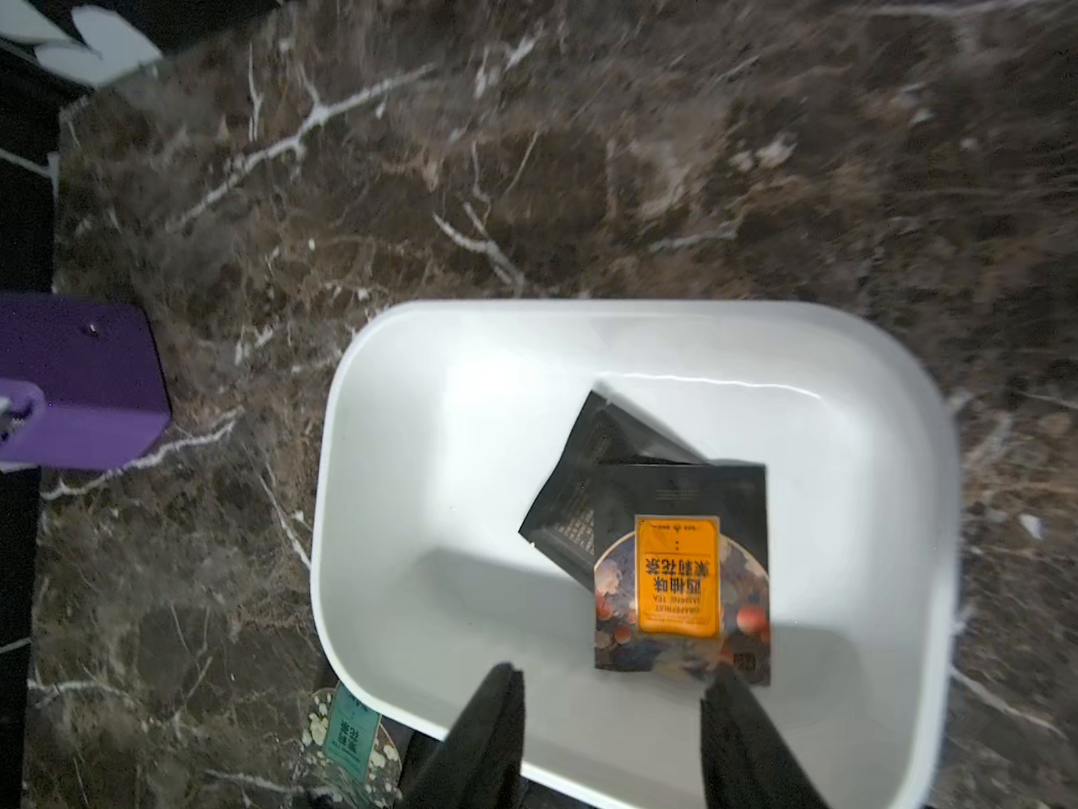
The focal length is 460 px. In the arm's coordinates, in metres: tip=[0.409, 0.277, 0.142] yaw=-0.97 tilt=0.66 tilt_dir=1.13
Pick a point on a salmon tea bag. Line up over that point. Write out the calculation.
Salmon tea bag: pixel (683, 584)
Going straight down, the gripper lands at: (700, 568)
Offset right in the picture: about -0.008 m
Offset up in the picture: about -0.008 m
Picture right, in the arm's axes = (cos(yaw), sin(yaw)) = (cos(-0.97), sin(-0.97)) = (0.565, -0.825)
Picture up, in the arm's axes = (-sin(yaw), cos(yaw)) = (0.825, 0.565)
Move = offset right * picture right + offset up * picture up = -0.008 * (0.565, -0.825) + (-0.008) * (0.825, 0.565) = (-0.011, 0.002) m
Target = tip + move = (0.409, 0.277) + (-0.011, 0.002) = (0.398, 0.279) m
Length of the move = sqrt((-0.011)^2 + 0.002^2) = 0.011 m
Lined up before moving (within 0.02 m)? 0.011 < 0.02, so yes
